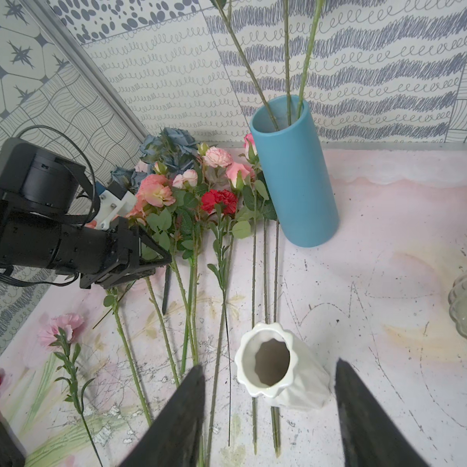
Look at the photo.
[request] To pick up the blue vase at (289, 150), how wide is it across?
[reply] about 8.0 cm
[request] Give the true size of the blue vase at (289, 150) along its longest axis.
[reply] about 21.5 cm
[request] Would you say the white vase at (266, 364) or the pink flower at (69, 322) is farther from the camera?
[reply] the pink flower
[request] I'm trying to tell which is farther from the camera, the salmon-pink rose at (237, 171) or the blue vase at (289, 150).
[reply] the salmon-pink rose
